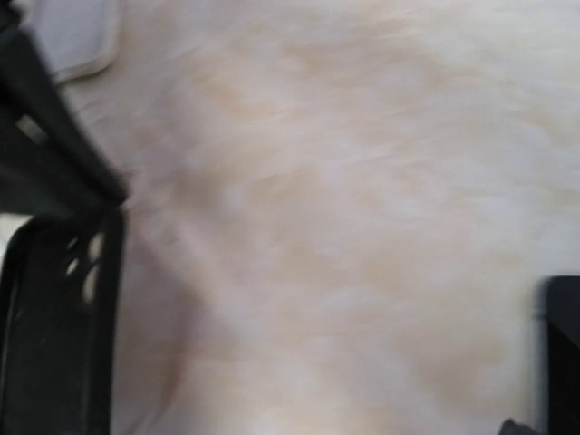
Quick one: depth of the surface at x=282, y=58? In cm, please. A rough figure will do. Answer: 27 cm
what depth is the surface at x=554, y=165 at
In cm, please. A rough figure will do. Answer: 23 cm
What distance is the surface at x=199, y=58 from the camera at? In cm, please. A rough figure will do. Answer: 28 cm
